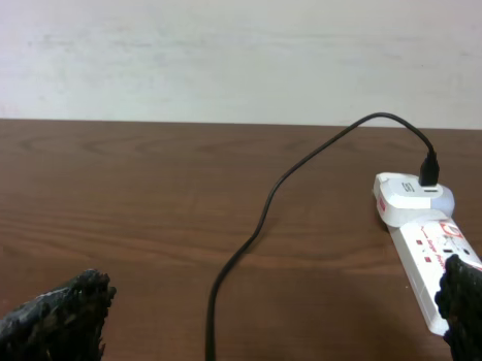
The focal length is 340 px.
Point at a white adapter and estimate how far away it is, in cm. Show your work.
Pixel: (415, 206)
Edge pixels: (401, 258), (460, 233)
Span in pixels = √((460 − 401)² + (258 − 233)²) = 64 px
Actual span ≈ 6.5 cm
Depth = focal length × actual span ÷ span in pixels = 340 × 6.5 ÷ 64 = 34.5 cm
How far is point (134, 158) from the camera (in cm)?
51.1
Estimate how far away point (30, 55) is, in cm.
57.9
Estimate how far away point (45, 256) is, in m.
0.334
